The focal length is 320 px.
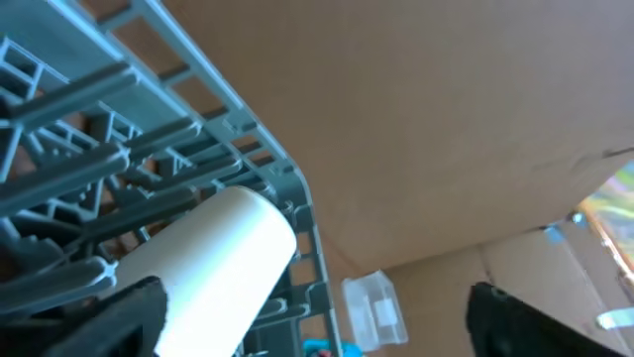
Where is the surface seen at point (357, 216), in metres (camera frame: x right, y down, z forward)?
(0.099, 0.093, 0.815)

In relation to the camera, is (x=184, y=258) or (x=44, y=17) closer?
(x=184, y=258)

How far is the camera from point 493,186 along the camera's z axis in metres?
0.777

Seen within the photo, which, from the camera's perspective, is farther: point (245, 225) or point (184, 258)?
point (245, 225)

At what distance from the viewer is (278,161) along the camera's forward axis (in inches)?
13.88

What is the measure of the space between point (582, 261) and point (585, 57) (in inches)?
41.97

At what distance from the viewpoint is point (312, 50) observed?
37.4 centimetres

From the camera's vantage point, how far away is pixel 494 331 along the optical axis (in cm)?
8.1

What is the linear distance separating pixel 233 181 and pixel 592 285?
1364 millimetres

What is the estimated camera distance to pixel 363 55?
1.272ft

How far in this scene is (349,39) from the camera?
368 mm

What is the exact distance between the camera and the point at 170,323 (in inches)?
5.10

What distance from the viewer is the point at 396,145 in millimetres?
555

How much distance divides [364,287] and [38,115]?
32.28 inches

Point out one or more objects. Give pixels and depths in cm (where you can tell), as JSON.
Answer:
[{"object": "rack", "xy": [120, 90]}, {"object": "cup", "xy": [213, 262], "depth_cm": 15.3}]

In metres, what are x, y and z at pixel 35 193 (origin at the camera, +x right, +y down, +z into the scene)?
(-0.107, 0.005, 0.120)

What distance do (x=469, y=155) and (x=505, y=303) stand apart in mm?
599

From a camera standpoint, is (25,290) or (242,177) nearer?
(25,290)
